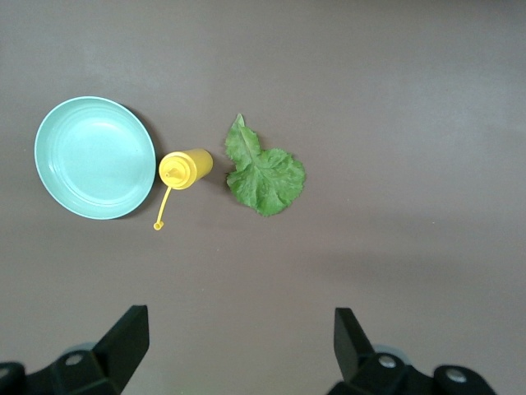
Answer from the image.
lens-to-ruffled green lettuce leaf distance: 21 in
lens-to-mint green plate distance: 21 in
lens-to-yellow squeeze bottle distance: 15 in
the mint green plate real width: 8 in
